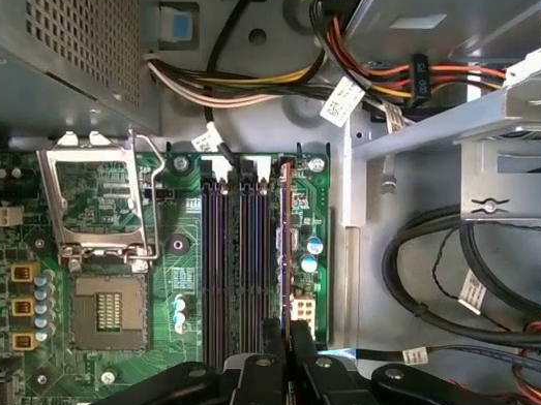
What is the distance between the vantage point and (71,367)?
0.219m

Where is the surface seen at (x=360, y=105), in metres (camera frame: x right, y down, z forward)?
(0.046, -0.050, 0.214)

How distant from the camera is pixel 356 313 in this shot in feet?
0.785

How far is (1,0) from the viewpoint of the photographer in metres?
0.082

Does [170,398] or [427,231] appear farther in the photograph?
[427,231]

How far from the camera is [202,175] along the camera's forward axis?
0.661ft

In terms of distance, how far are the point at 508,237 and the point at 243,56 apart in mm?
183

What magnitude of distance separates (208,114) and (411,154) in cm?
11.7

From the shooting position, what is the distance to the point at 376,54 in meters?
0.198

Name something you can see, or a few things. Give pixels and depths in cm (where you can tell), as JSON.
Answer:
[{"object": "empty processor socket", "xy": [107, 310], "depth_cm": 21.8}, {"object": "ram", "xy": [283, 248]}]

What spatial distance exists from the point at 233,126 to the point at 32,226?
0.122m

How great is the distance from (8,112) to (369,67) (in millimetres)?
166

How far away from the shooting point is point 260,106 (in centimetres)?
22.8

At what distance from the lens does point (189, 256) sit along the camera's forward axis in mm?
220

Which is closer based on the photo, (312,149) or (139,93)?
(139,93)

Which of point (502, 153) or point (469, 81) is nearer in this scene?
point (502, 153)

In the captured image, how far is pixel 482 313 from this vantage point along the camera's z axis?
8.82 inches

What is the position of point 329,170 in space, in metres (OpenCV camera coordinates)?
(0.032, -0.017, 0.226)
